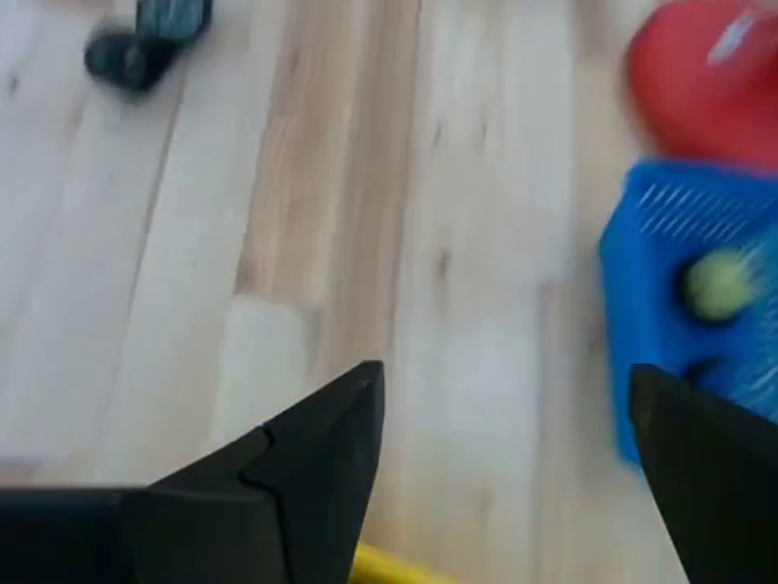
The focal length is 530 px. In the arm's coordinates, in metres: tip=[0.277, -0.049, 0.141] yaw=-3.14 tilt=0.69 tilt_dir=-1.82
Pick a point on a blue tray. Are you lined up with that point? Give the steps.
Blue tray: at (696, 208)
Where the gripper would land if it went straight down: (412, 427)
Offset right in the picture ≈ 0.141 m
Offset up in the picture ≈ 0.112 m
Picture right, in the arm's axes = (cos(yaw), sin(yaw)) = (cos(-3.14), sin(-3.14)) = (-1.000, -0.002)
Picture up, in the arm's axes = (-sin(yaw), cos(yaw)) = (0.002, -1.000)
Move = offset right · picture right + offset up · picture up = 0.141 · (-1.000, -0.002) + 0.112 · (0.002, -1.000) = (-0.141, -0.112) m
Target = tip + move = (0.277, -0.049) + (-0.141, -0.112) = (0.136, -0.161) m
Length of the move = √((-0.141)² + (-0.112)²) = 0.180 m
Lined up (within 0.02 m)? 0.180 ≥ 0.02, so no
